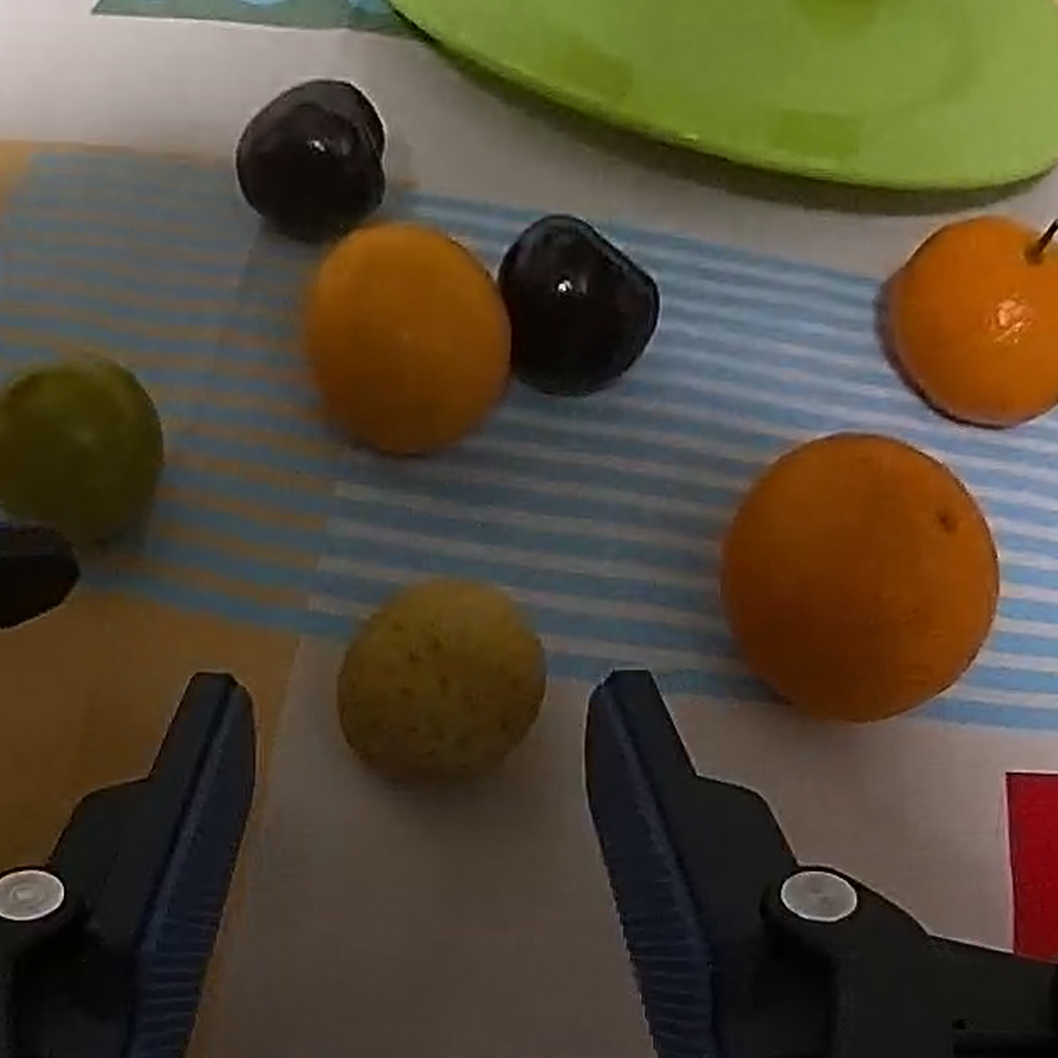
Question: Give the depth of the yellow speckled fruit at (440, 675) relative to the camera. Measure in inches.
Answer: 5 inches

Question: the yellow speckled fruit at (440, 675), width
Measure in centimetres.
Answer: 3 centimetres

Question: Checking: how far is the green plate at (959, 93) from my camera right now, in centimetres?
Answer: 23 centimetres

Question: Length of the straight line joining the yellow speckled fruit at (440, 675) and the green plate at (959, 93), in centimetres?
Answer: 21 centimetres

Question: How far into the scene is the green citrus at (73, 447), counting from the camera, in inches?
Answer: 5 inches

